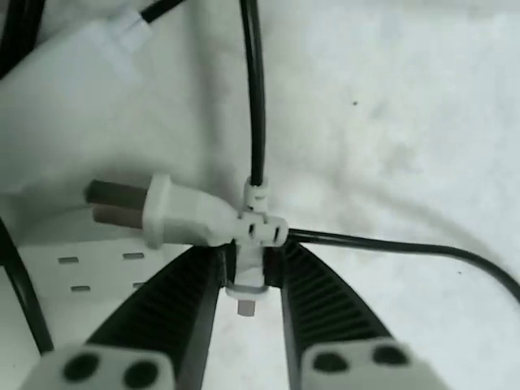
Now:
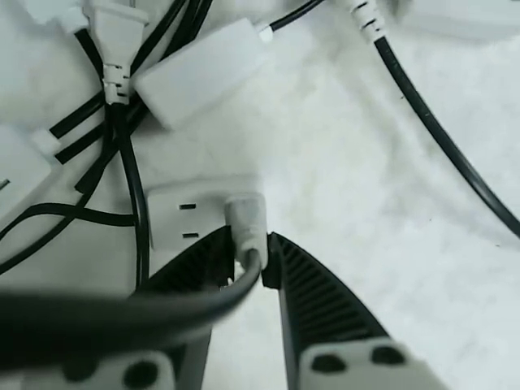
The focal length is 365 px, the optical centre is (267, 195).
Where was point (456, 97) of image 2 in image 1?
[433, 90]
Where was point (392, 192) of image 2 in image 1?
[337, 213]
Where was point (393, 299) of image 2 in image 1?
hidden
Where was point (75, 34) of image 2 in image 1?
out of view
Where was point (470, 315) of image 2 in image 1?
[420, 335]
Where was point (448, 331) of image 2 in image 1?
hidden
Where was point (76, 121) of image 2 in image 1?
out of view
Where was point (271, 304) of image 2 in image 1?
hidden
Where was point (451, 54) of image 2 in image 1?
[433, 23]
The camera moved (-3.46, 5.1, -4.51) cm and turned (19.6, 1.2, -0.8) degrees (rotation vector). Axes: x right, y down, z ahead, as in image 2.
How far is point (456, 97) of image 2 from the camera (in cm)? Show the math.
Match in image 1: (433, 90)
Lens distortion: small
With the camera's turn undone = (433, 90) rotated by (-19.6, -1.2, 0.8) degrees = (419, 220)
Parallax in y = 220 - 97 = 123 px
Pixels from centre = 220 - 195 = 25 px
Depth = (focal length * move down - pixels from centre * move ahead) / parallax = (365 * 5.1 - 25 * (-4.51)) / 123 = (1861.5 - (-112.75)) / 123 = 1974.25 / 123 = 16.1 cm
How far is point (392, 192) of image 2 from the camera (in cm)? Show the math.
Match in image 1: (337, 213)
Lens distortion: small
With the camera's turn undone = (337, 213) rotated by (-19.6, -1.2, 0.8) degrees = (333, 346)
Parallax in y = 346 - 192 = 154 px
Pixels from centre = 346 - 195 = 151 px
Depth = (focal length * move down - pixels from centre * move ahead) / parallax = (365 * 5.1 - 151 * (-4.51)) / 154 = (1861.5 - (-681.01)) / 154 = 2542.51 / 154 = 16.5 cm
